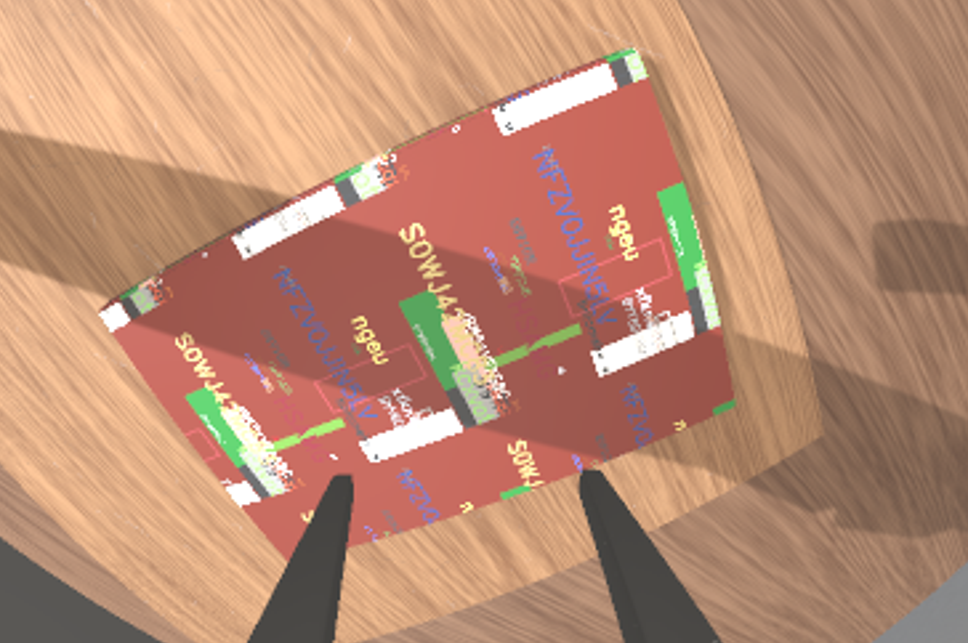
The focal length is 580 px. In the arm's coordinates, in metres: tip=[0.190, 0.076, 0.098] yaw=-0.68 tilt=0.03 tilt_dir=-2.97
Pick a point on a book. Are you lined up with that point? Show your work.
Book: at (445, 314)
Going straight down, the gripper lands at: (459, 372)
Offset right in the picture: about -0.004 m
Offset up in the picture: about 0.019 m
Picture right, in the arm's axes = (cos(yaw), sin(yaw)) = (cos(-0.68), sin(-0.68)) = (0.778, -0.629)
Picture up, in the arm's axes = (-sin(yaw), cos(yaw)) = (0.629, 0.778)
Move = offset right * picture right + offset up * picture up = -0.004 * (0.778, -0.629) + 0.019 * (0.629, 0.778) = (0.009, 0.017) m
Goal = tip + move = (0.190, 0.076) + (0.009, 0.017) = (0.199, 0.093) m
Length of the move = sqrt(0.009^2 + 0.017^2) = 0.019 m
Lined up (within 0.02 m)? 0.019 < 0.02, so yes
